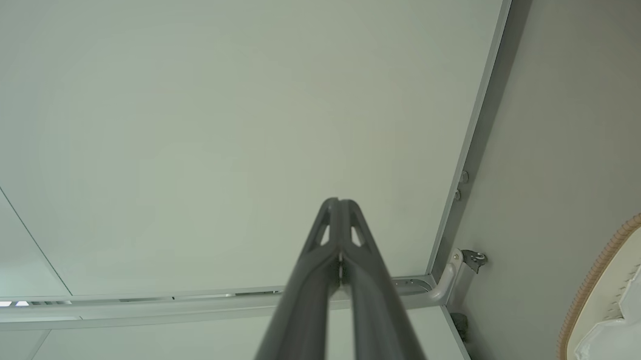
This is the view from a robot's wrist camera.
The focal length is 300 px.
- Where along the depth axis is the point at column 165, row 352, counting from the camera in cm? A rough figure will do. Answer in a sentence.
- The range from the camera to the point at column 165, row 352 is 76 centimetres.
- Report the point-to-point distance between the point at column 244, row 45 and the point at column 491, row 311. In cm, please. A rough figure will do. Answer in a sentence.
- The distance separating the point at column 244, row 45 and the point at column 491, row 311 is roughly 91 centimetres.
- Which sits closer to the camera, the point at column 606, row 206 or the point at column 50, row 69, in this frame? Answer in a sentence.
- Between the point at column 606, row 206 and the point at column 50, row 69, the one closer to the camera is the point at column 606, row 206.
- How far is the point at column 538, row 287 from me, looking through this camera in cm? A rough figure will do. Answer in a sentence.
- Relative to the camera, the point at column 538, row 287 sits at a depth of 62 centimetres.
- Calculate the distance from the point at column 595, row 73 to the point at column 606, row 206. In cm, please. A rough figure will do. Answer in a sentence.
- The segment joining the point at column 595, row 73 and the point at column 606, row 206 has a length of 23 centimetres.
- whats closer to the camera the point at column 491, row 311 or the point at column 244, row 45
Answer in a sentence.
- In this photo, of the point at column 491, row 311 and the point at column 244, row 45, the one closer to the camera is the point at column 244, row 45.
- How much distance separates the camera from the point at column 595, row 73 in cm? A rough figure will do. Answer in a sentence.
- The depth of the point at column 595, row 73 is 50 centimetres.
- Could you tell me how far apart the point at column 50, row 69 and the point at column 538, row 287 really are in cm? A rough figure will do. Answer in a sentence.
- Measured point to point, the point at column 50, row 69 and the point at column 538, row 287 are 110 centimetres apart.
